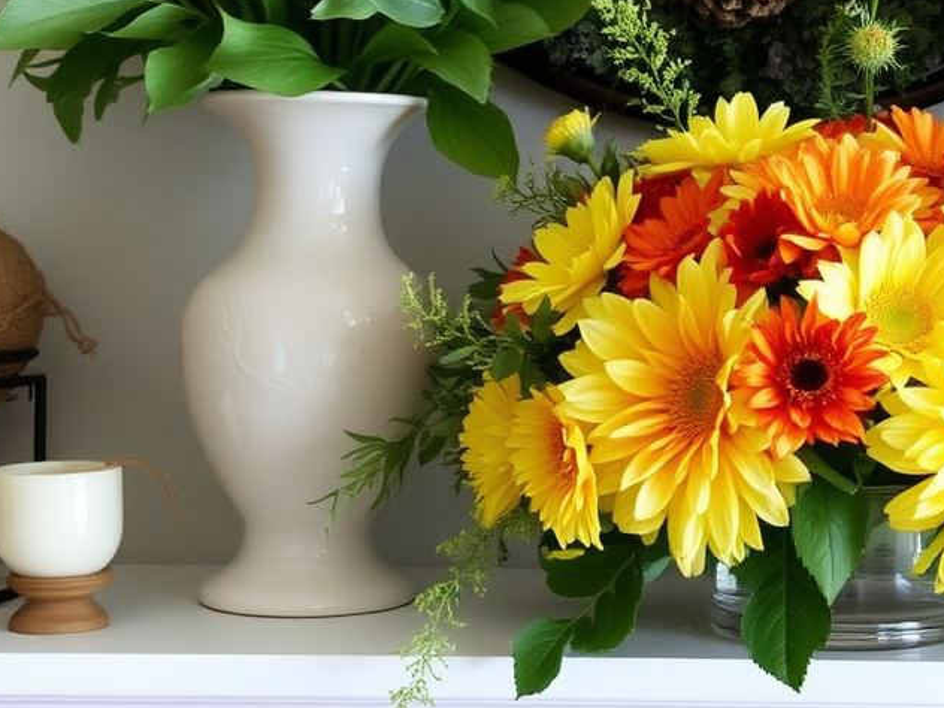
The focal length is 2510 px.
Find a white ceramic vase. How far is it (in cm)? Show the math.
Location: (300, 354)
Edges: (292, 616), (314, 96)
Size in pixels = √((314 - 292)² + (616 - 96)²) = 520 px
True size ≈ 25.6 cm
Depth = focal length × true size / size in pixels = 2510 × 25.6 / 520 = 123.6 cm
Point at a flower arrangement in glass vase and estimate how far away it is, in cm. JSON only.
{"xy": [805, 365], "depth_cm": 105.1}
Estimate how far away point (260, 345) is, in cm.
121.8
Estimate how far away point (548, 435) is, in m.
1.101
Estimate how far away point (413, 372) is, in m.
1.238
